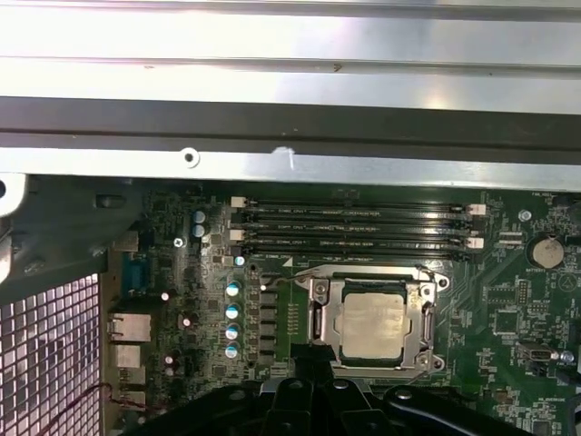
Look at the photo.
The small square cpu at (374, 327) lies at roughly 23.6 centimetres from the camera.
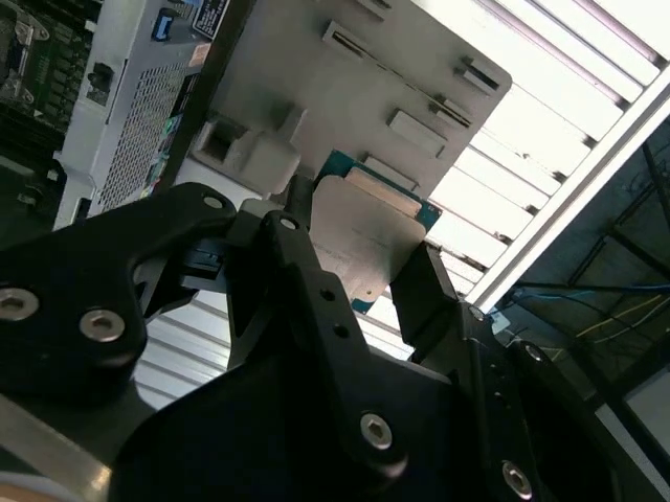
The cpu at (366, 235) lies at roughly 14.6 centimetres from the camera.
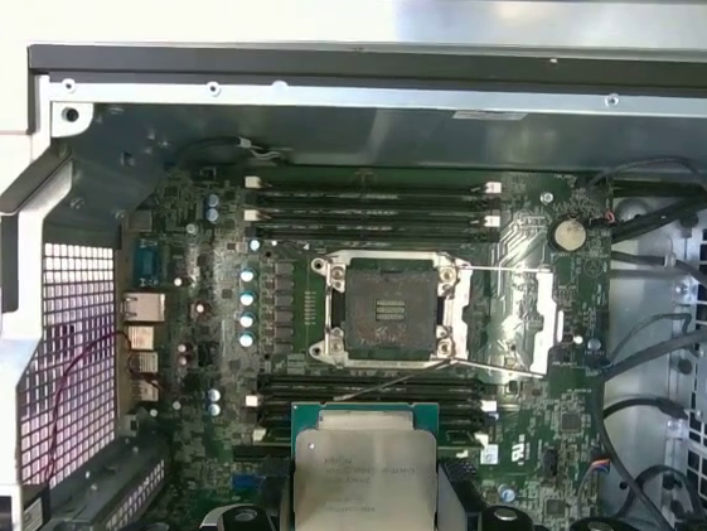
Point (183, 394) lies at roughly 32.0 centimetres from the camera.
